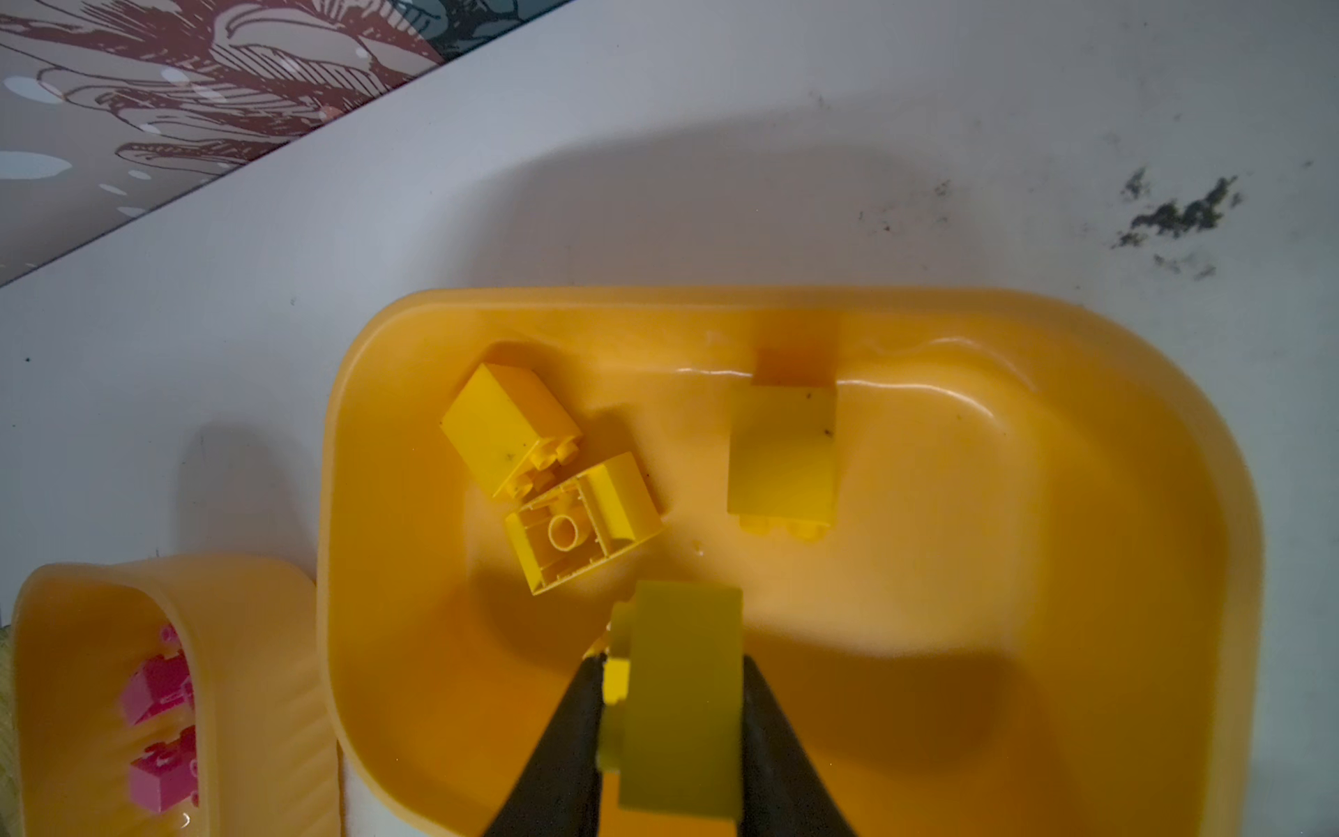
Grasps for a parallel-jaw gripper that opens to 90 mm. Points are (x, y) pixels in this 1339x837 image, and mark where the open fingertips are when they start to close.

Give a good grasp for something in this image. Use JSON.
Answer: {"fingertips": [[713, 442], [870, 451]]}

